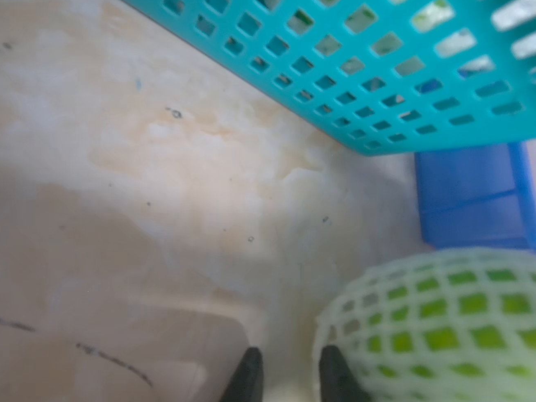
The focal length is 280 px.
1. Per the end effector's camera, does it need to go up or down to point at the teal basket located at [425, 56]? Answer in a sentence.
From the wrist cam's viewpoint, getting the tool on the teal basket means going up.
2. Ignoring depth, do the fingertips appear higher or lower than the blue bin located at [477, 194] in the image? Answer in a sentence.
In the image, the fingertips appear lower than the blue bin located at [477, 194].
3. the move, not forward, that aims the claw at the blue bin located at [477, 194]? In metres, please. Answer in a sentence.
The alignment correction needed for the blue bin located at [477, 194] in the gripper frame is 0.104 m to the right and 0.025 m up.
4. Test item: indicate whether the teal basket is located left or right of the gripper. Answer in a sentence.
Relative to my fingers, the teal basket is on my right.
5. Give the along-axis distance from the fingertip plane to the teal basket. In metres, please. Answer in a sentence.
Counting only the direction the gripper points, the teal basket is ahead of the jaw tips by 0.028 m.
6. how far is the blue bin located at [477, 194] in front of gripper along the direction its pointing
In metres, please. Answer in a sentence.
In the pointing direction, the distance still to close between the jaws and the blue bin located at [477, 194] is 0.076 m.
